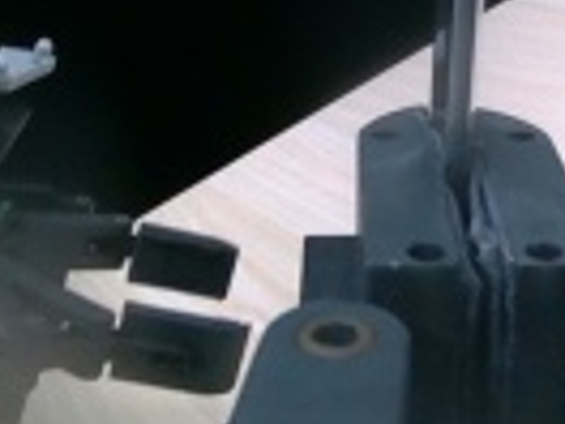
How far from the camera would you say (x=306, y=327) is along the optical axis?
73 millimetres

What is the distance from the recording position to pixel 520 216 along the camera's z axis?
89 millimetres

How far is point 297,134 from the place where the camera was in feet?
2.047

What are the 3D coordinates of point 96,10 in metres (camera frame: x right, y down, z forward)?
(-0.271, -0.298, 1.375)

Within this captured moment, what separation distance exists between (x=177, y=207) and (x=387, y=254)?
1.697 ft

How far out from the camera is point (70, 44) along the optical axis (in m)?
1.368

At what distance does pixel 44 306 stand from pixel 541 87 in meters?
0.373

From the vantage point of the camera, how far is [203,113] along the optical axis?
4.979ft

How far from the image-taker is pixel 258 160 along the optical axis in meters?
0.610

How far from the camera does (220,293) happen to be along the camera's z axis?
37.6 centimetres

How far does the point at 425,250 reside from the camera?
0.281 feet

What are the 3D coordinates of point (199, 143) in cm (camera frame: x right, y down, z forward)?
(-13.2, -11.4, 152.5)

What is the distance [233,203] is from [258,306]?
0.375 feet

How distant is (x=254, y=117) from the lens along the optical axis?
157.0 centimetres

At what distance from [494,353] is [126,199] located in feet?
4.658

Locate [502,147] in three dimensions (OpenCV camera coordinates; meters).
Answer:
(0.026, -0.008, 0.107)
